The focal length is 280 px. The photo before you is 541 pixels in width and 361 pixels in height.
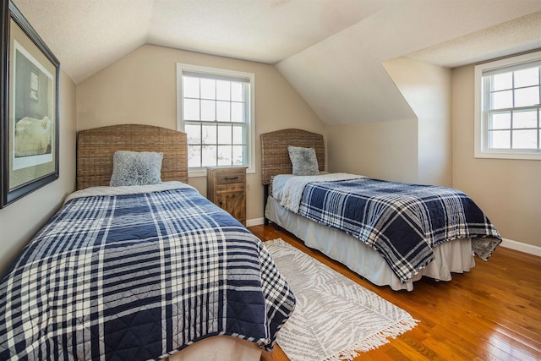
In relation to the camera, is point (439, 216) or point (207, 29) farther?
point (207, 29)

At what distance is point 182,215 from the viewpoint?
1.69 meters

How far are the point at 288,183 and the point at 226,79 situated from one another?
1651mm

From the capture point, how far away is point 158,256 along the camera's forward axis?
120cm

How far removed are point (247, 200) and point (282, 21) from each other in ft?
7.56

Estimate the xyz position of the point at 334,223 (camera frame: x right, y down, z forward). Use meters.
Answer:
(0.61, 0.41, 2.73)

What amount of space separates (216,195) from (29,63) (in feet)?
7.43

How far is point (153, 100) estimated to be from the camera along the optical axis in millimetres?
3395

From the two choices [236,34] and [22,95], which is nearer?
[22,95]

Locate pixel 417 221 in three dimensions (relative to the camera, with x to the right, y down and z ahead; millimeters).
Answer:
(1117, 309, 2166)

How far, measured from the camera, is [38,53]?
1537 mm

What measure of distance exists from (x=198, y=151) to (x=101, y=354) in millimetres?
2928

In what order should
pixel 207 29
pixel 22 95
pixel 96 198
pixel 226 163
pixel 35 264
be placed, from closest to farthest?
pixel 35 264 < pixel 22 95 < pixel 96 198 < pixel 207 29 < pixel 226 163

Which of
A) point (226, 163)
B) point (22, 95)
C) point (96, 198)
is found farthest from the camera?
point (226, 163)

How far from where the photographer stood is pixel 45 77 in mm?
1676

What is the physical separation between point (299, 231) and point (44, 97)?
2.66 meters

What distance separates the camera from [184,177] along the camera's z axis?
11.4 feet

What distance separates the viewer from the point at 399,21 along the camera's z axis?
2.52 meters

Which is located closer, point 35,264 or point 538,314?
point 35,264

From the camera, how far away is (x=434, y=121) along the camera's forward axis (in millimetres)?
3543

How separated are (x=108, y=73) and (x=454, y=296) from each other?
3931 millimetres

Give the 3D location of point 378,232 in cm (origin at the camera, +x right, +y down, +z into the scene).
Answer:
(85, 41, 224)

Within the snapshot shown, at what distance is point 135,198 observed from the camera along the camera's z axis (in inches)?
89.5
